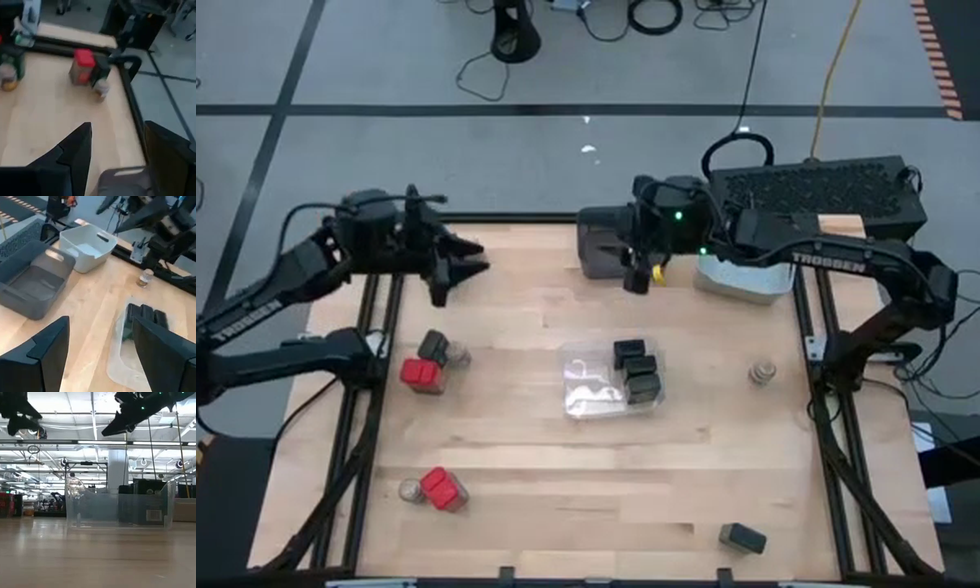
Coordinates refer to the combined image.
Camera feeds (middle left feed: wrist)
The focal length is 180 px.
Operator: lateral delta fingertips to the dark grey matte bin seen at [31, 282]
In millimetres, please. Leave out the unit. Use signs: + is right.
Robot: -158
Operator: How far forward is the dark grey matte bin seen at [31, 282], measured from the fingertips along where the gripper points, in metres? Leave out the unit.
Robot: 0.374
